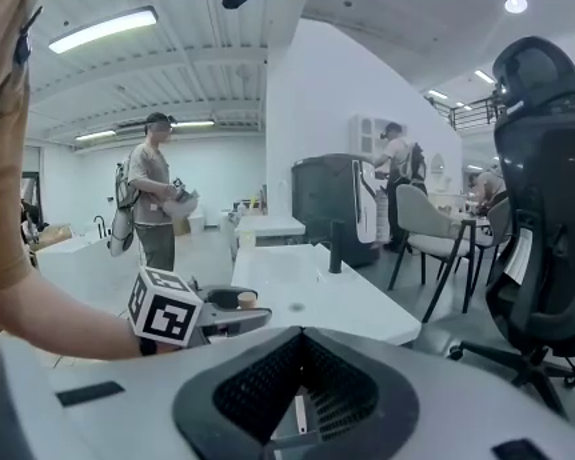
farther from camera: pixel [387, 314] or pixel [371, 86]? Pixel [371, 86]
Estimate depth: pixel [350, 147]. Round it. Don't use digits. Nine feet
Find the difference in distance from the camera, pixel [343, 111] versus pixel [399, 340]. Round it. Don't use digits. Eight feet
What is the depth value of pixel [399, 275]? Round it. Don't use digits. Five feet
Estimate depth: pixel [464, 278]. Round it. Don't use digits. Five feet
